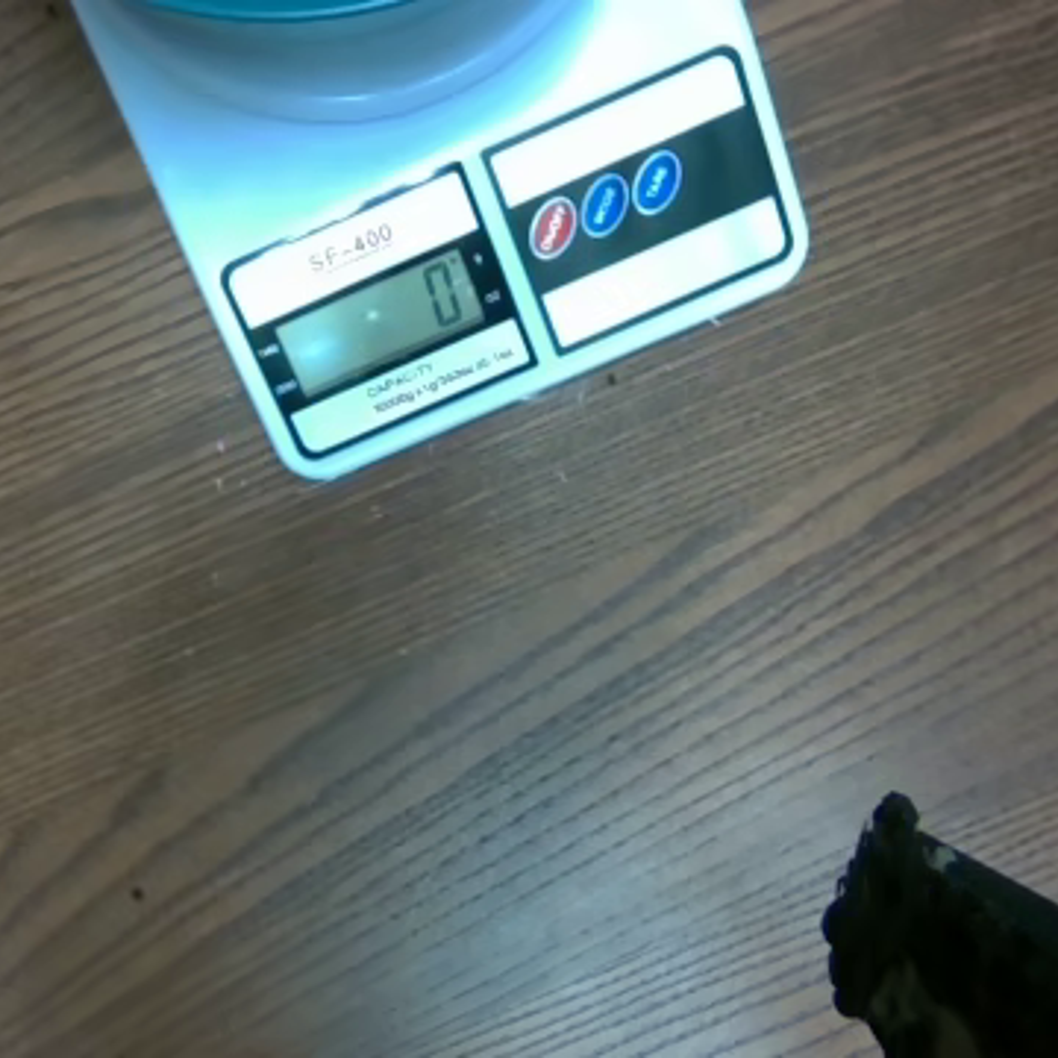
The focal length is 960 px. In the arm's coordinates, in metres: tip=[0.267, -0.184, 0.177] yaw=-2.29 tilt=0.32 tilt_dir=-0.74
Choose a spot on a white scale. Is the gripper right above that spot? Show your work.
White scale: pixel (474, 177)
Where the gripper would land: (402, 559)
Error right in the image ≈ 0.017 m
Error up in the image ≈ 0.102 m
Image right, in the arm's axes = (cos(yaw), sin(yaw)) = (cos(-2.29), sin(-2.29)) = (-0.659, -0.752)
Image up, in the arm's axes = (-sin(yaw), cos(yaw)) = (0.752, -0.659)
Move = error right · image right + error up · image up = 0.017 · (-0.659, -0.752) + 0.102 · (0.752, -0.659) = (0.066, -0.080) m
New position = tip + move = (0.267, -0.184) + (0.066, -0.080) = (0.333, -0.264) m
Length of the move = √(0.066² + (-0.080)²) = 0.104 m
Lined up (within 0.02 m)? 0.104 ≥ 0.02, so no
